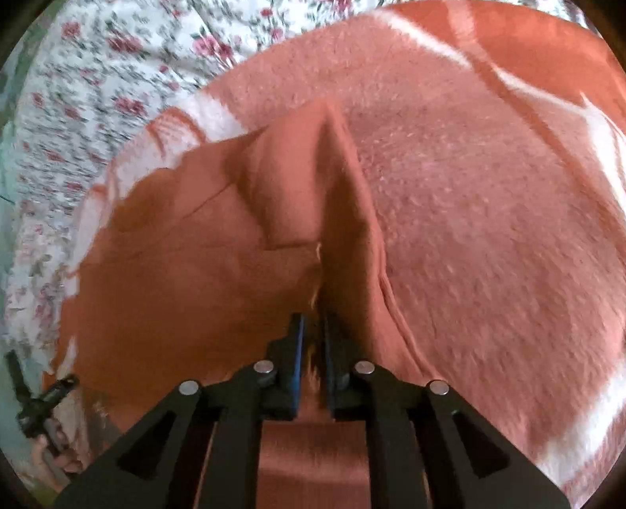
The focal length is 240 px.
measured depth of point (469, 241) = 4 inches
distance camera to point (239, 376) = 3 inches
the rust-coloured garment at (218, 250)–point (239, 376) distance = 4 inches
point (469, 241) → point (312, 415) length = 5 inches
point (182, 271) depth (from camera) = 7 inches
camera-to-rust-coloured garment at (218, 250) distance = 7 inches
